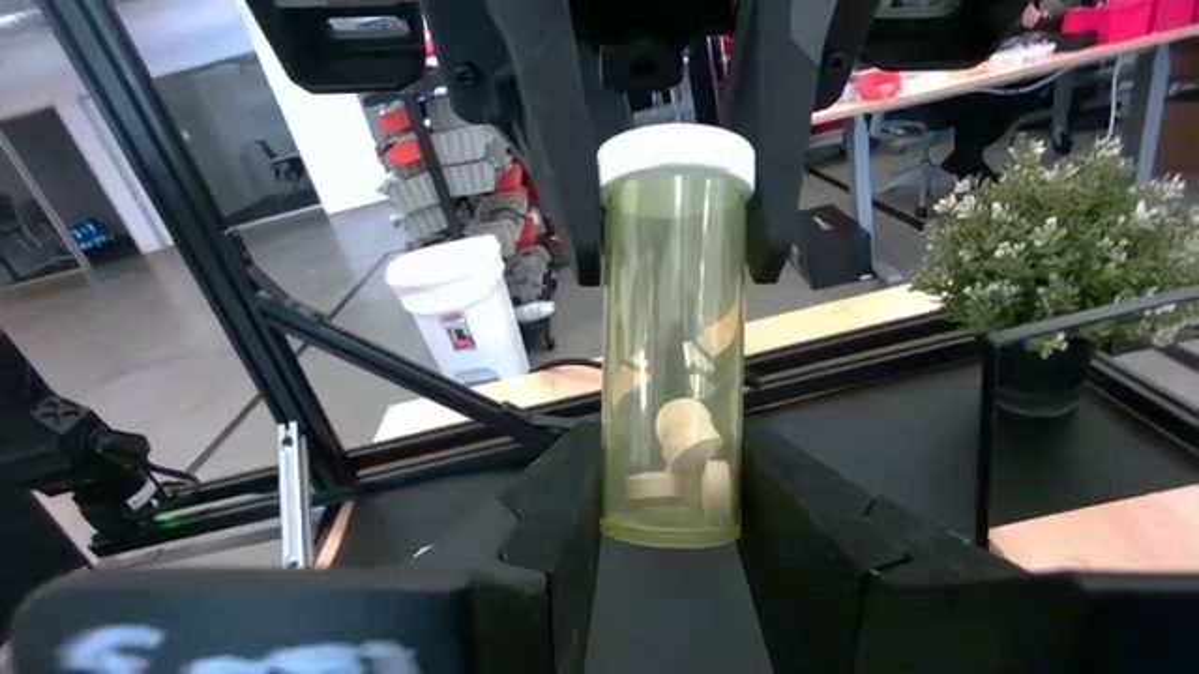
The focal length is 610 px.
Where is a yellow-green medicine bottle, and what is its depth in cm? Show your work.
Pixel: (677, 167)
Edge pixels: (676, 124), (676, 547)
Size in pixels = 547 - 124 = 423 px
Real size ≈ 6.9 cm
Depth = focal length * real size / size in pixels = 610 * 6.9 / 423 = 10.0 cm
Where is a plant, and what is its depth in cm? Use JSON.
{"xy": [1063, 240], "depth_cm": 40.4}
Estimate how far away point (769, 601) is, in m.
0.08
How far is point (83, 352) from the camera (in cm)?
407.9
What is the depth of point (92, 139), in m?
4.49
